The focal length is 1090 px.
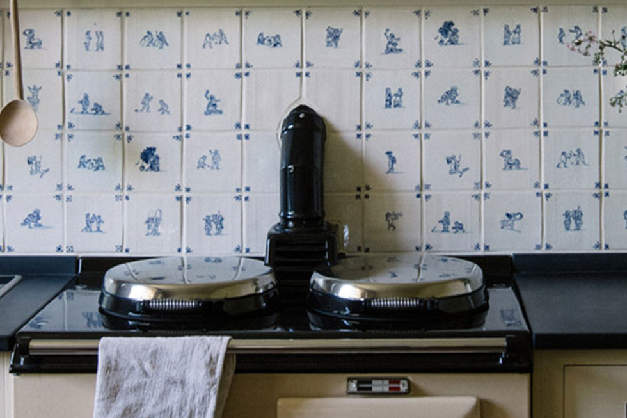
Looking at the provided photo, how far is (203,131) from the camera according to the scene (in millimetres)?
2220

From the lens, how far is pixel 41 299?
2041 mm

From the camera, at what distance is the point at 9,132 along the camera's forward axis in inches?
86.3

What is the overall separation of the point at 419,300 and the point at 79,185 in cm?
82

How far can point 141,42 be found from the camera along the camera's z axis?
7.25ft

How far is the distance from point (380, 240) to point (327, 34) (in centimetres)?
43

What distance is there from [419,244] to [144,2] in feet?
2.40

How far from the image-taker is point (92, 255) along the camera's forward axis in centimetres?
225

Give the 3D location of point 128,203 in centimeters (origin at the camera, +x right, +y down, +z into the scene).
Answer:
(-37, -1, 224)

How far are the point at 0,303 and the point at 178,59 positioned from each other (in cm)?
58

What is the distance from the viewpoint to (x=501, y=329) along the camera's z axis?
1.72m

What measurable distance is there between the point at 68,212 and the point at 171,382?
2.18 ft

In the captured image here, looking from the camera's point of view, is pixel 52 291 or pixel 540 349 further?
pixel 52 291

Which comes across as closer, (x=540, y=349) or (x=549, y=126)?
(x=540, y=349)

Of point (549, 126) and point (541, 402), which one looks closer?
point (541, 402)

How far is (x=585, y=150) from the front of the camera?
2149 mm

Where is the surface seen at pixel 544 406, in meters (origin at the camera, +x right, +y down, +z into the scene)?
(0.37, 0.32, 1.75)

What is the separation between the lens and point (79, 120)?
2.23 meters

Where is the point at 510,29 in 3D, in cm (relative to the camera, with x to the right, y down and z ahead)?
(39, -36, 214)

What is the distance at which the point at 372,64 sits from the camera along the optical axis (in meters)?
2.17

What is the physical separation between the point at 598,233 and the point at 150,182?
91 centimetres
